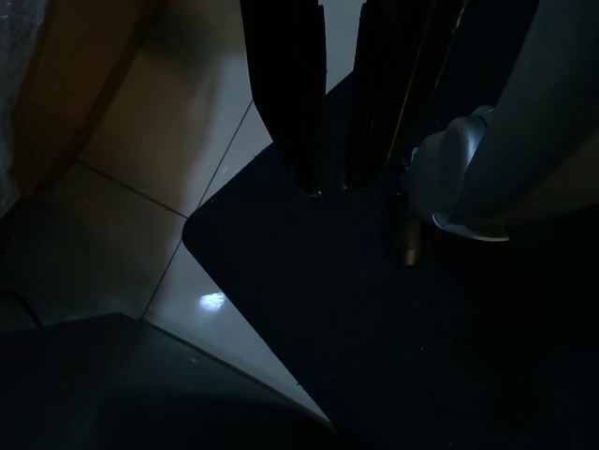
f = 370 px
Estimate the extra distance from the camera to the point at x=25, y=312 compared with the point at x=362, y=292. 5.5 in.
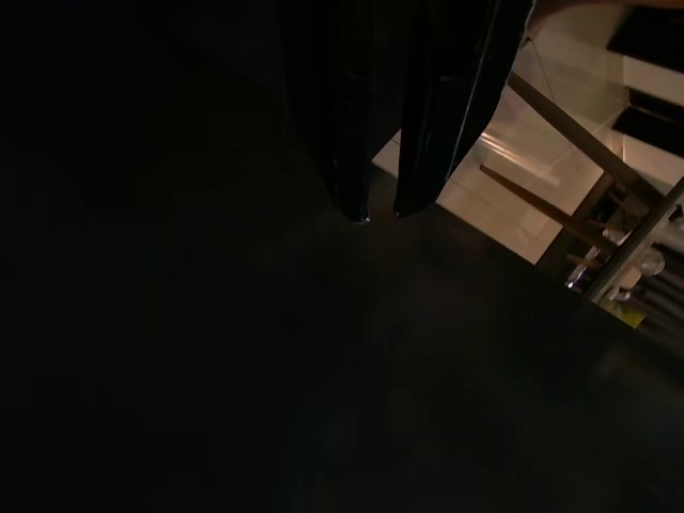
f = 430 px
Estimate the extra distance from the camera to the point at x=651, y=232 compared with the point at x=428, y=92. 31.7 in.
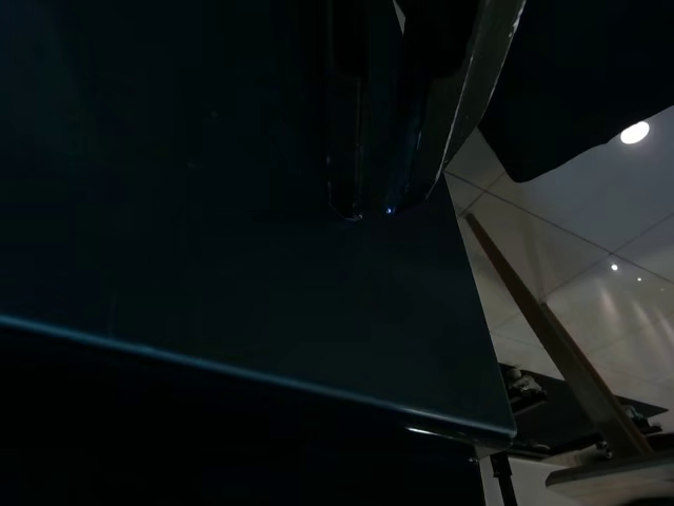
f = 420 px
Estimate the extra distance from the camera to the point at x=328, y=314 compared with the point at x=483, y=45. 1.2 in.
